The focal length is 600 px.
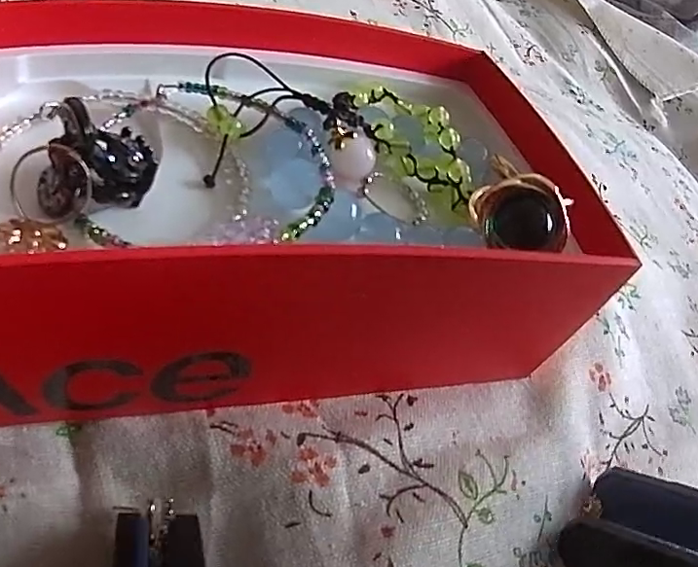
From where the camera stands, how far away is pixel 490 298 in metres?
0.131

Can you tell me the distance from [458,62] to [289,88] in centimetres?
7.2

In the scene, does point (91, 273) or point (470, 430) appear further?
point (470, 430)

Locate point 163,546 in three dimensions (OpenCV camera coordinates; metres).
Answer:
(-0.034, 0.050, 0.103)

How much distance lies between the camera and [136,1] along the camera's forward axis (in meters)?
0.138

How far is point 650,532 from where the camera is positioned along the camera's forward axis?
141 millimetres

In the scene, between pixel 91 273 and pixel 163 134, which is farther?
pixel 163 134

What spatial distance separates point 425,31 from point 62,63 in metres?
0.299

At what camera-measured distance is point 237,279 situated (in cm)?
9.8

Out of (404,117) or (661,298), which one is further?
(661,298)

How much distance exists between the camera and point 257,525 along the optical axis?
11.8cm

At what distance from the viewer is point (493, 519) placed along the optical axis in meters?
0.141

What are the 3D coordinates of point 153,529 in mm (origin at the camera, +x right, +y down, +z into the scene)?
(-37, 48, 106)

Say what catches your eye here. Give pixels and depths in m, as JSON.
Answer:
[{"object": "black motorcycle charm", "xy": [100, 168], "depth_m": 0.109}, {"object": "red box", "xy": [182, 327], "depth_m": 0.104}, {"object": "dark stone", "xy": [523, 217], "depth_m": 0.133}]

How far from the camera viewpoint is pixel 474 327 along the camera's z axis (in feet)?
0.462

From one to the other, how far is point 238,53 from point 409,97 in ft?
0.172

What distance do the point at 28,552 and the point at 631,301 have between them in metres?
0.241

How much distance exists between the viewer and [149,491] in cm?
11.6
